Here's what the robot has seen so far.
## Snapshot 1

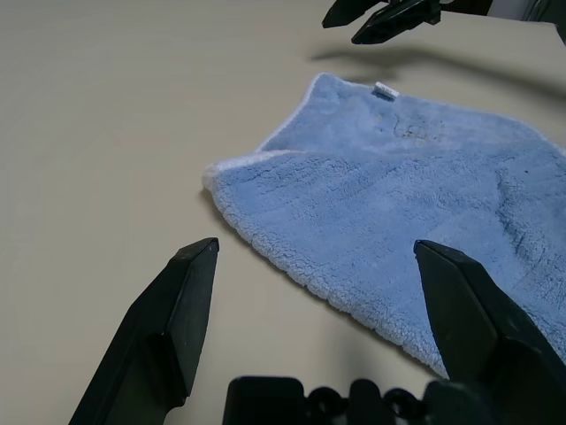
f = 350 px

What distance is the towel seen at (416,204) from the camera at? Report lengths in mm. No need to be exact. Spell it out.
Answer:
two hundred fourteen millimetres
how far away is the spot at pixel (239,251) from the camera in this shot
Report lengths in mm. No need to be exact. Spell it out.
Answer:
one hundred ninety-one millimetres
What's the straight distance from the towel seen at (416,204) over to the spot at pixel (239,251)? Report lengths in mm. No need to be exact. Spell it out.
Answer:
one hundred eleven millimetres
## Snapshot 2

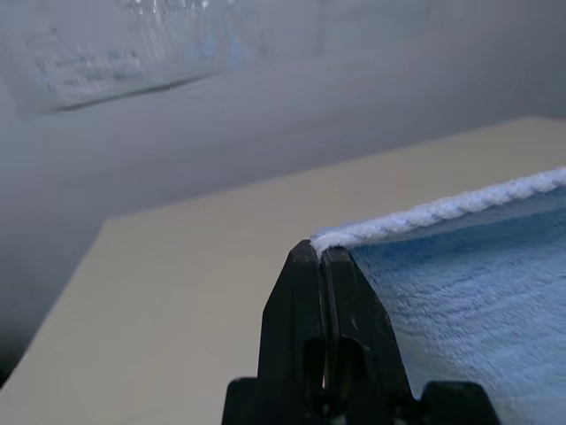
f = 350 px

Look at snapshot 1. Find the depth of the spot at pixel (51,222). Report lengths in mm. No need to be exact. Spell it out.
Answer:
one hundred ninety-four millimetres
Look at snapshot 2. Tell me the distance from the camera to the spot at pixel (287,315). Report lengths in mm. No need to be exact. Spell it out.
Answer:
eighty-one millimetres
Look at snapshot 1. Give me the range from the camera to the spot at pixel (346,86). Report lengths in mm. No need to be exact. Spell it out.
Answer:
three hundred thirty-seven millimetres
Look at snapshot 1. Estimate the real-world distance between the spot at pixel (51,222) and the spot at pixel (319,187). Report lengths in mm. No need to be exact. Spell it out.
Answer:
one hundred fifty-six millimetres
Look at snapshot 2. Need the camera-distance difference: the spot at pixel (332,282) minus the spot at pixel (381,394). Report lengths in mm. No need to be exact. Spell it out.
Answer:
twenty-nine millimetres
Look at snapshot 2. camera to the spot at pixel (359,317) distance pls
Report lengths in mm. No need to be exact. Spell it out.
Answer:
seventy-nine millimetres
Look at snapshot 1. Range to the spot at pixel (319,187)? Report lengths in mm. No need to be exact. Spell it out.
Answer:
two hundred seventeen millimetres
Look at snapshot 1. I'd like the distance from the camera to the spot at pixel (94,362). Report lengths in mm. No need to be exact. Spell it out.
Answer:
one hundred forty-four millimetres
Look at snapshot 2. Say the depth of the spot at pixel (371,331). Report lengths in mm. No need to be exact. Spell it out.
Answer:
seventy-six millimetres
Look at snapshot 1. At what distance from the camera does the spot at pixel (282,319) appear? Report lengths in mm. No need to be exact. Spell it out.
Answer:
one hundred sixty-four millimetres
